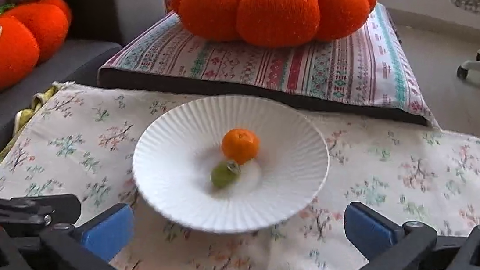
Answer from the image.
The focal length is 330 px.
If the green fruit seen at (225, 172) marks the destination, how far should the orange fruit seen at (240, 142) travel left/right, up/down and forward/back as the camera sees it? In metres, please. Use signs: + is right and down and forward. Answer in JSON. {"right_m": -0.016, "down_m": 0.031, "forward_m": -0.019}
Does the orange fruit seen at (240, 142) have a width above 0.06m? Answer in JSON. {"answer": false}
How must the white ribbed plate seen at (176, 153) translate in the camera frame (left/right, up/down, forward/back) to arrive where the orange fruit seen at (240, 142) is? In metres, please. Count right and down and forward as positive. Answer in JSON. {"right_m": 0.074, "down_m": -0.013, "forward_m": -0.011}
